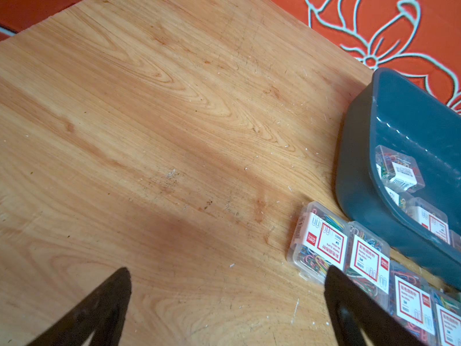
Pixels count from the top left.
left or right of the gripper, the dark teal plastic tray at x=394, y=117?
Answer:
Right.
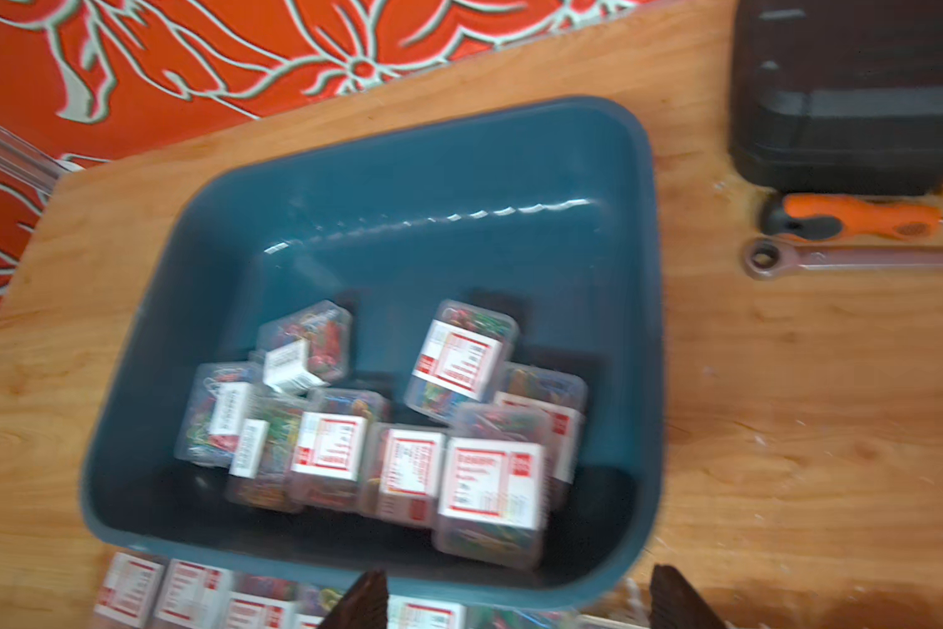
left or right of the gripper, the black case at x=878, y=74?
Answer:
Right.
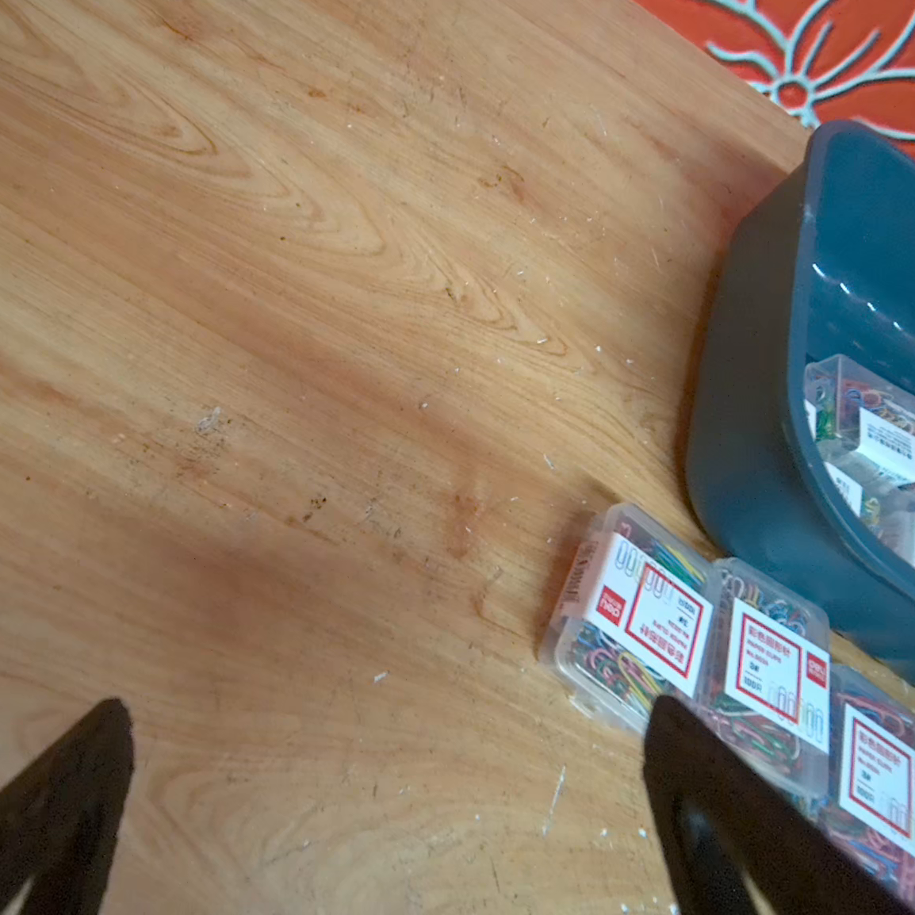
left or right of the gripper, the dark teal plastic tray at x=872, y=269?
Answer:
Right.
